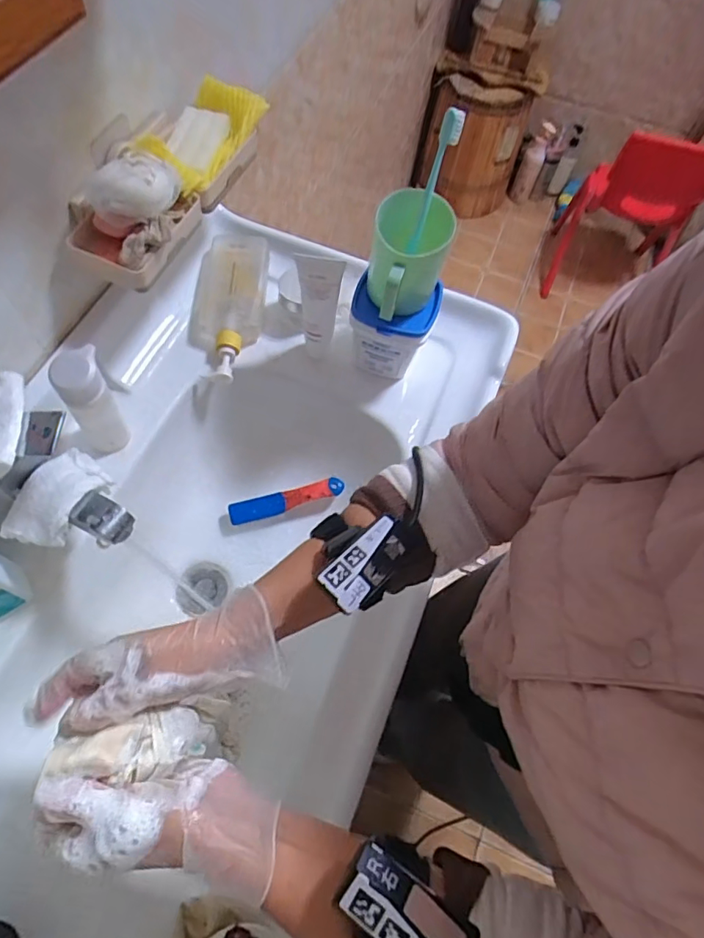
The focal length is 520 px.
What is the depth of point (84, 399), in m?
0.527
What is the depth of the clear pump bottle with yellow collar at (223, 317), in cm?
67.0
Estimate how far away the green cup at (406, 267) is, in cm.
54.0
